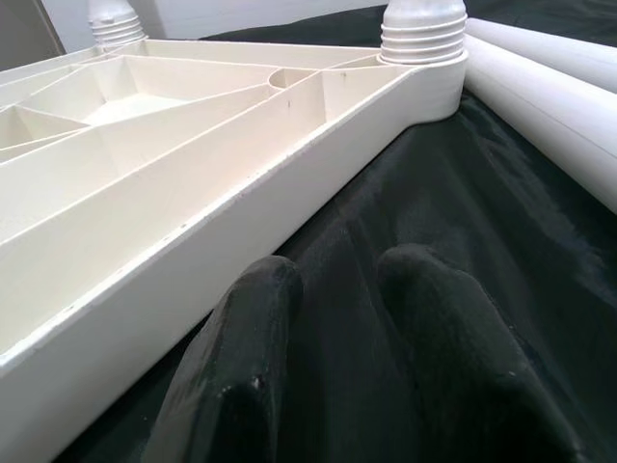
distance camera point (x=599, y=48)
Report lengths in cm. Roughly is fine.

20 centimeters.

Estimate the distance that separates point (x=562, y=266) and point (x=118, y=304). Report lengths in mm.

127 millimeters.

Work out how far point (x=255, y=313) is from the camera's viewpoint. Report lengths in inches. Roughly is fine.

3 inches.

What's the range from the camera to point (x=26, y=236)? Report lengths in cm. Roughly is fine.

11 centimeters.

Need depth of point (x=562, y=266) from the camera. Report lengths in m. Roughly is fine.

0.12 meters.

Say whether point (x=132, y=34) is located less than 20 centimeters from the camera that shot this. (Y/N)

N.

